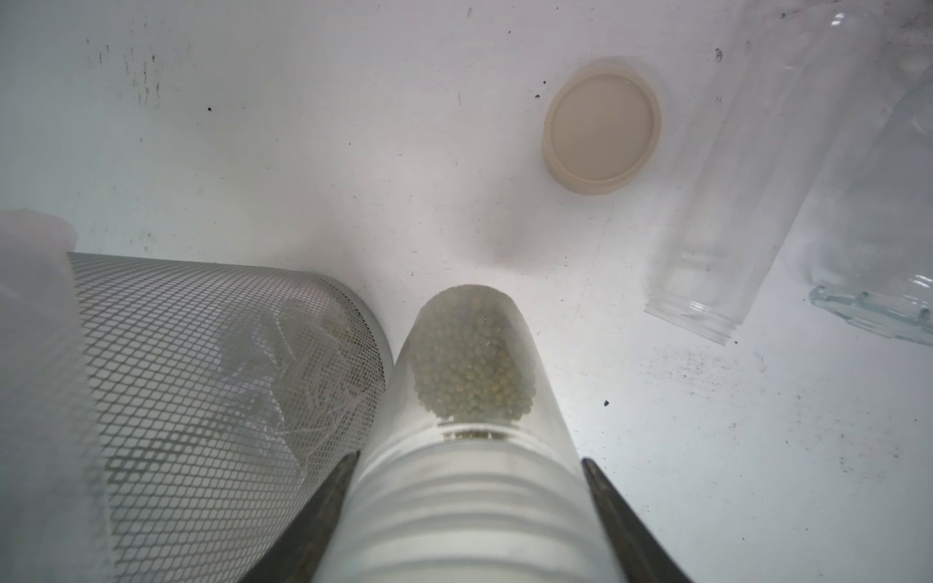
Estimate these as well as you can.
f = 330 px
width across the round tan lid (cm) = 8.0
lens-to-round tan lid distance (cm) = 24.3
